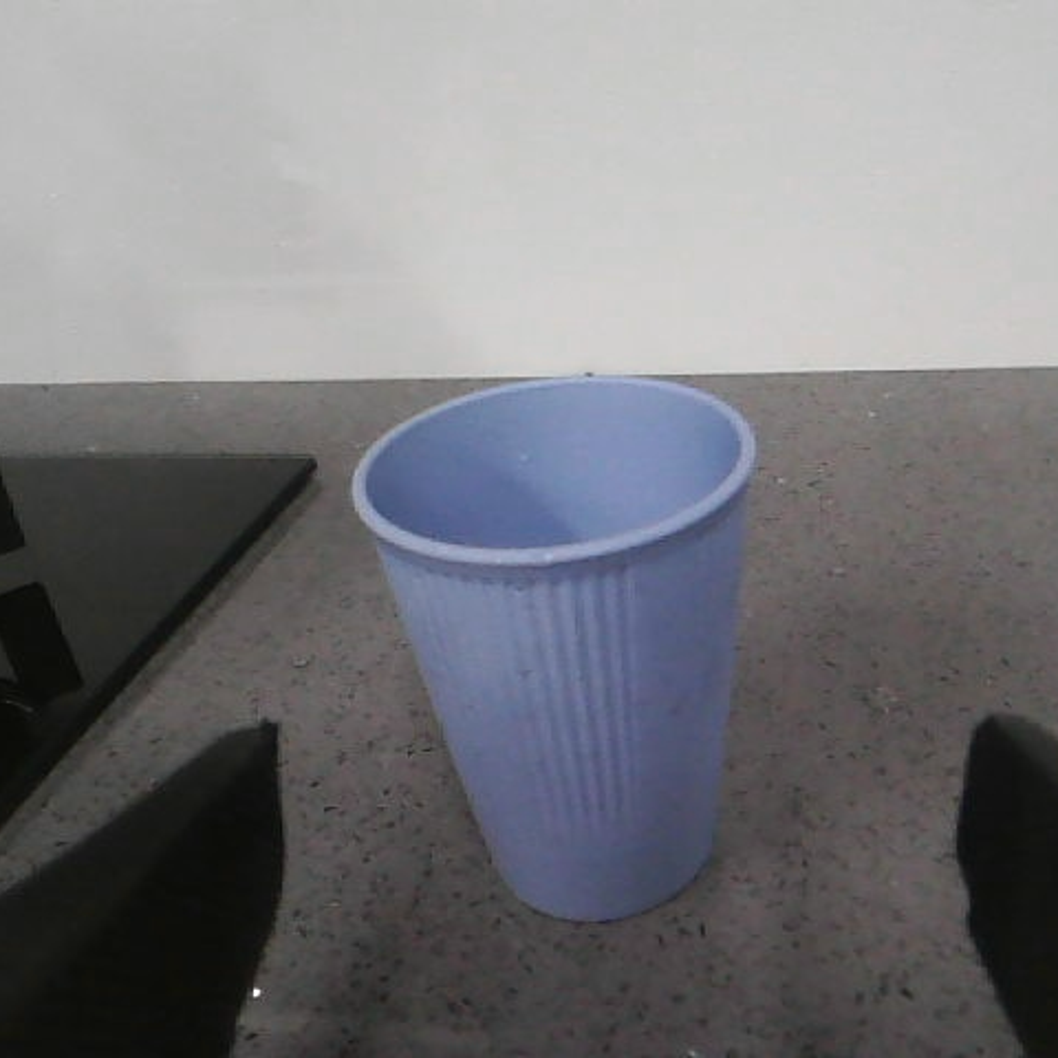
The width across the light blue ribbed plastic cup works out to 6.8 cm.
At full length, the light blue ribbed plastic cup measures close to 12.1 cm.
The light blue ribbed plastic cup sits 26.6 cm from the camera.
